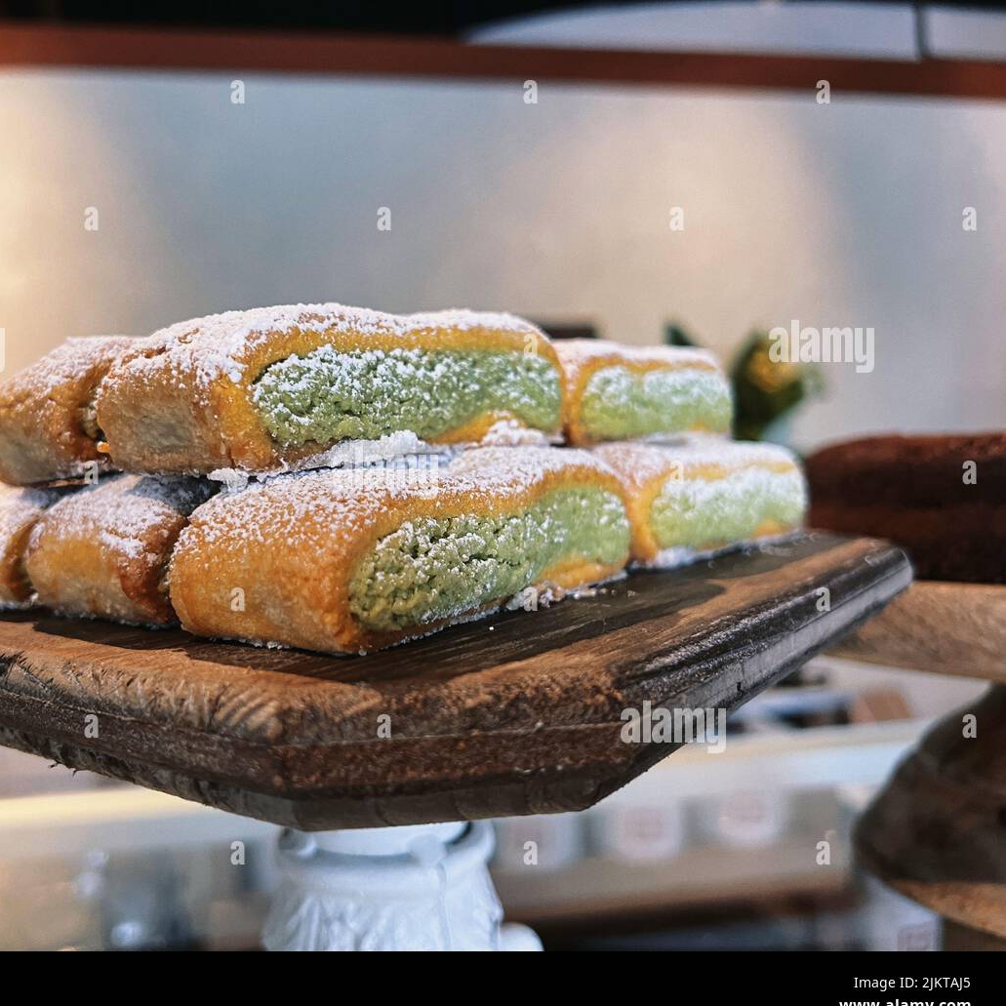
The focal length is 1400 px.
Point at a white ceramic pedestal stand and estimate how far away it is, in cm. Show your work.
Pixel: (389, 891)
Edges: (278, 891), (534, 934)
Apparent span = sqrt((534 - 278)^2 + (934 - 891)^2) = 260 px
True span ≈ 6.4 cm
Depth = focal length * true span / apparent span = 1400 * 6.4 / 260 = 34.5 cm
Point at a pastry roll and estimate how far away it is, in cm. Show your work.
Pixel: (394, 545)
Edges: (170, 583), (623, 511)
Apparent span = sqrt((623 - 170)^2 + (583 - 511)^2) = 459 px
True span ≈ 9.6 cm
Depth = focal length * true span / apparent span = 1400 * 9.6 / 459 = 29.3 cm
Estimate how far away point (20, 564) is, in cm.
34.3
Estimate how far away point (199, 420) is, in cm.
29.8
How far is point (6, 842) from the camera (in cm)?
41.0
